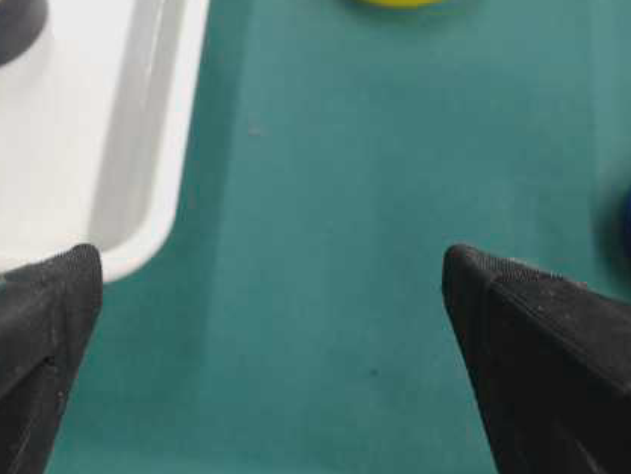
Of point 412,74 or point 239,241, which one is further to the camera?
point 412,74

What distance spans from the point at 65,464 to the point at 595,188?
239mm

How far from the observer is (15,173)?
1.312 ft

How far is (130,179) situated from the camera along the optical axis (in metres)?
0.399

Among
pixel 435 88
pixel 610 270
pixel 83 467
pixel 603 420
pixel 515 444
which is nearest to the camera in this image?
pixel 603 420

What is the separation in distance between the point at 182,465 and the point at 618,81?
25.0 cm

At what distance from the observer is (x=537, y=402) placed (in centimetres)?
14.1

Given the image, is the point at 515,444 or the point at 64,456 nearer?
the point at 515,444

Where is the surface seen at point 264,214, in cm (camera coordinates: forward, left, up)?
(39.8, 2.1, 0.9)

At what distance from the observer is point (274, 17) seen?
441 mm

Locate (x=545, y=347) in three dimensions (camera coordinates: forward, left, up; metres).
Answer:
(0.121, -0.028, -0.014)

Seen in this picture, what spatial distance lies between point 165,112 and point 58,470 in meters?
0.140

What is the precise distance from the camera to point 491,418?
5.69 inches

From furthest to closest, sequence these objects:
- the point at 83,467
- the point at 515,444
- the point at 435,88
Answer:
the point at 435,88, the point at 83,467, the point at 515,444

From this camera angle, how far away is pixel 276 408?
1.190 ft

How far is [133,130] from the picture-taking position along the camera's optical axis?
0.411 meters

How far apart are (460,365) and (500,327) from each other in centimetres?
23.9

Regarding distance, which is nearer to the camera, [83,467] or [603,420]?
[603,420]

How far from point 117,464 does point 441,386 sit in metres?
0.124

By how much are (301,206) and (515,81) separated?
11.3 cm

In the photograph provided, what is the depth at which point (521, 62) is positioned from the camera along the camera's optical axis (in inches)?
17.08

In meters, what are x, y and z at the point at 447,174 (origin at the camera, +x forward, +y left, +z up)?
(0.408, -0.055, 0.026)

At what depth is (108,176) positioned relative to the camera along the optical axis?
401mm
